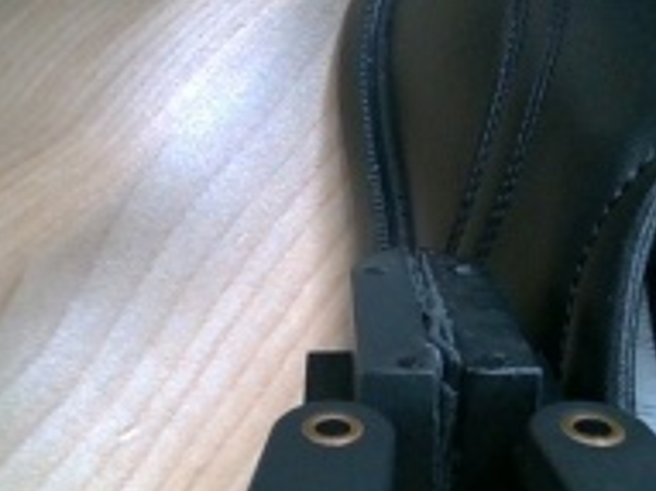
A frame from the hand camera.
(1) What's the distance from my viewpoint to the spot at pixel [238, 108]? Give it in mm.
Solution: The estimated depth of the spot at pixel [238, 108] from the camera is 174mm.
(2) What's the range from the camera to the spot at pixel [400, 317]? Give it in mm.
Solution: From the viewpoint of this photo, the spot at pixel [400, 317] is 93mm away.
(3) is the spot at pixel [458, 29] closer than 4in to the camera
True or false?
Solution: False
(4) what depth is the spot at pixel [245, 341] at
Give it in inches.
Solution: From the viewpoint of this photo, the spot at pixel [245, 341] is 6.0in away.
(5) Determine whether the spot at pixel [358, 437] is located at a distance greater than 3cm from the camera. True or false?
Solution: True
